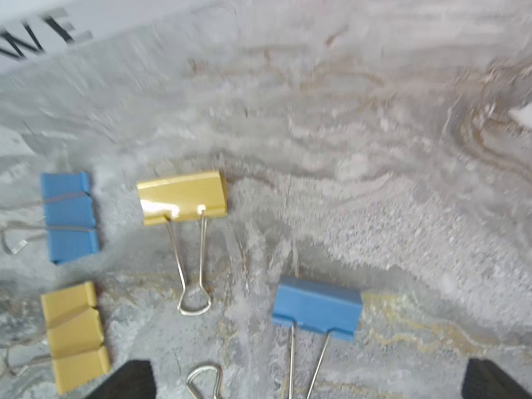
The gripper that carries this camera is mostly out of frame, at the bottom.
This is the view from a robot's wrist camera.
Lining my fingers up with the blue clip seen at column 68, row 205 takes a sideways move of 15.3 centimeters left.
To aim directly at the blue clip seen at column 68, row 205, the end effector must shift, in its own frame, down.
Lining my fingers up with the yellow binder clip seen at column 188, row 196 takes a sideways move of 7.8 centimeters left.
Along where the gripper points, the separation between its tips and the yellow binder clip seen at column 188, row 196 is 12.6 centimeters.
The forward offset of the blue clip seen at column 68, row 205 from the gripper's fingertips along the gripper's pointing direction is 12.3 centimeters.
